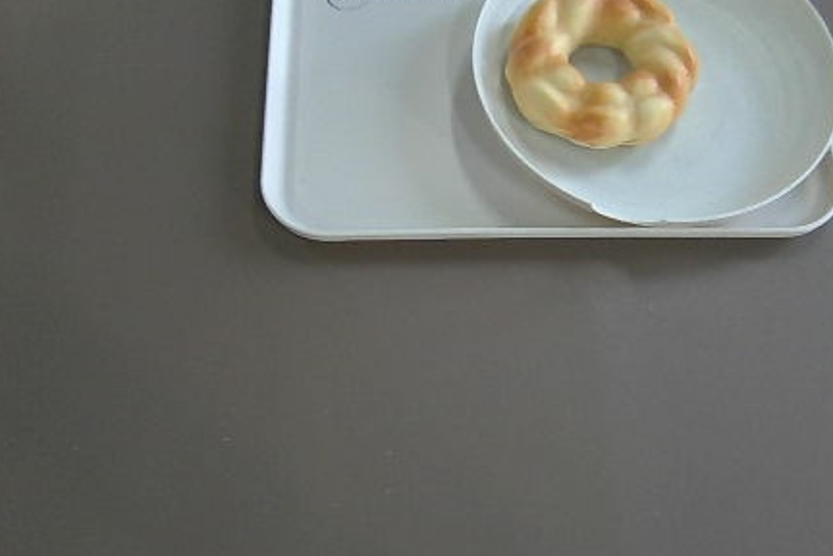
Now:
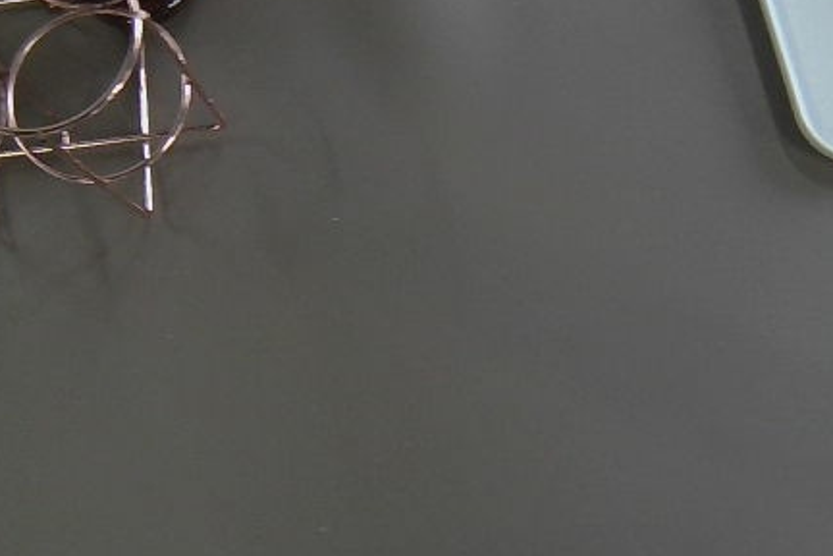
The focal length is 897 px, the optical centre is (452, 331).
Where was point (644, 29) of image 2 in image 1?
[167, 93]
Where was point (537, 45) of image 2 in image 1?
[63, 87]
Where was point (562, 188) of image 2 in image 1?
[32, 209]
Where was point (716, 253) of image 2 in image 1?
[156, 294]
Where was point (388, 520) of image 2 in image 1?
out of view
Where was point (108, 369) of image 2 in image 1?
out of view
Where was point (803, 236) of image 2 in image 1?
[246, 294]
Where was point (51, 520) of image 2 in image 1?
out of view
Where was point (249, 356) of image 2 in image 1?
out of view
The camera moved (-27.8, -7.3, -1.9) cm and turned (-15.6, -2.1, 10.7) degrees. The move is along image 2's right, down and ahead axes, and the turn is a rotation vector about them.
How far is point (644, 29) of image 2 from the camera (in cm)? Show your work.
Match in image 1: (167, 93)
Lens distortion: small
Corrected for the turn = (167, 93) rotated by (15.6, 2.1, -10.7) degrees = (107, -126)
Shift in x = 107 - 644 = -537 px
Pixels from centre = 107 - 452 = -345 px
Depth = (focal length * move right - pixels from centre * move ahead) / shift = (897 * (-27.8) - (-345) * (-1.9)) / (-537) = (-24936.6 - 655.5) / (-537) = -25592.1 / (-537) = 47.7 cm
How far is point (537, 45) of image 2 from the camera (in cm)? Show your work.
Match in image 1: (63, 87)
Lens distortion: small
Corrected for the turn = (63, 87) rotated by (15.6, 2.1, -10.7) degrees = (-4, -110)
Shift in x = -4 - 537 = -541 px
Pixels from centre = -4 - 452 = -456 px
Depth = (focal length * move right - pixels from centre * move ahead) / shift = (897 * (-27.8) - (-456) * (-1.9)) / (-541) = (-24936.6 - 866.4) / (-541) = -25803 / (-541) = 47.7 cm
